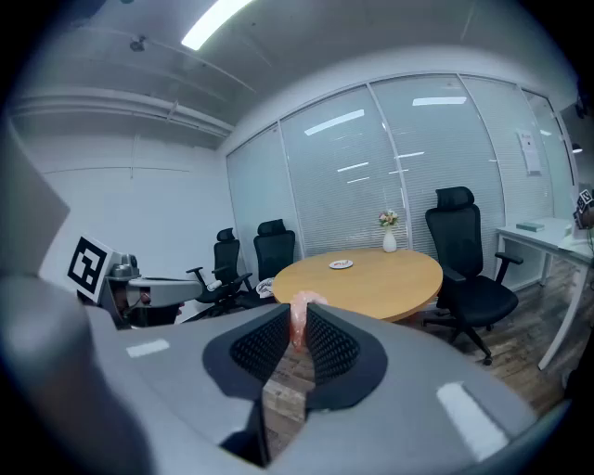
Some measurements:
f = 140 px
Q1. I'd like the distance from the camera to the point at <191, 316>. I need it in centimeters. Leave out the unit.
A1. 143.8

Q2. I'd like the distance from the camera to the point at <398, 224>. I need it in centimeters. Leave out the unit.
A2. 106.3

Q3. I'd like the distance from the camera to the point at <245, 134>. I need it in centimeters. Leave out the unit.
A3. 170.0

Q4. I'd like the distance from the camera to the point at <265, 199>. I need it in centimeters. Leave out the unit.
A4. 169.6

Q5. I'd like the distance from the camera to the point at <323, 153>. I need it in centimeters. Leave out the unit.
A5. 127.5

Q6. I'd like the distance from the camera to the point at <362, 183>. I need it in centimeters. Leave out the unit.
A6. 115.8

